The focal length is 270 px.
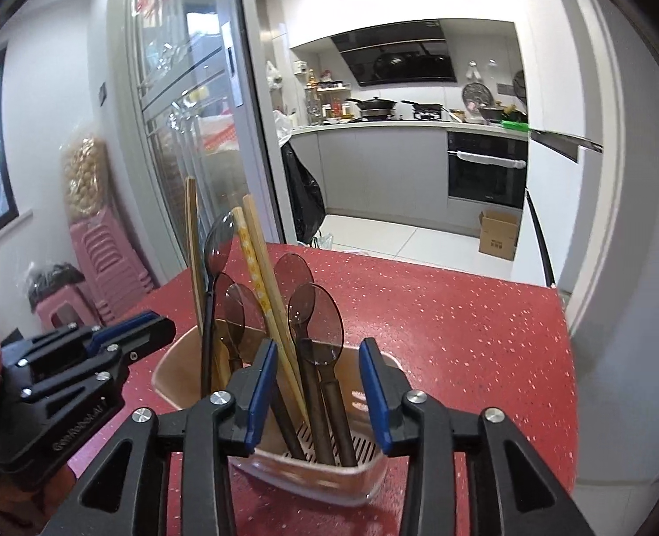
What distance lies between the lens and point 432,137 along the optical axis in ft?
5.11

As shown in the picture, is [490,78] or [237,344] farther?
[490,78]

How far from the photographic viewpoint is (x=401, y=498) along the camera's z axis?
0.528 feet

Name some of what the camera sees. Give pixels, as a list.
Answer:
- pale pink plastic utensil holder [359, 484]

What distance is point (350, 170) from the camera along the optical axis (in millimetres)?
2064

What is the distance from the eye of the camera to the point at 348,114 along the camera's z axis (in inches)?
86.53

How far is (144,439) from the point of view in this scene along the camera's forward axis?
4.9 cm

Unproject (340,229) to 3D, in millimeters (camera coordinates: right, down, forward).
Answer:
(88, -302, 2093)

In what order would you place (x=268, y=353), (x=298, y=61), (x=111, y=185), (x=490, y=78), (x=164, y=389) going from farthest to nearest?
(x=298, y=61)
(x=490, y=78)
(x=111, y=185)
(x=164, y=389)
(x=268, y=353)

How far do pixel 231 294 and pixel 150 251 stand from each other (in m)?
1.29

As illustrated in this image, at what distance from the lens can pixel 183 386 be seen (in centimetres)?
16.3

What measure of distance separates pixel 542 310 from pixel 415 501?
1.381ft

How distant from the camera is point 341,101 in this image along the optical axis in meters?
2.18

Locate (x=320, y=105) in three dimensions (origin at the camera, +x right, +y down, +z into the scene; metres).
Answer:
(-0.066, -1.506, 2.177)

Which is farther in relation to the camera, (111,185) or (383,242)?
(383,242)

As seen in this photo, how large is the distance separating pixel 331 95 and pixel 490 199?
5.566ft

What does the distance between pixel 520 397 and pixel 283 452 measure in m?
0.25

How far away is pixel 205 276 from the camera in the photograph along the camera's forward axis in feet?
0.58
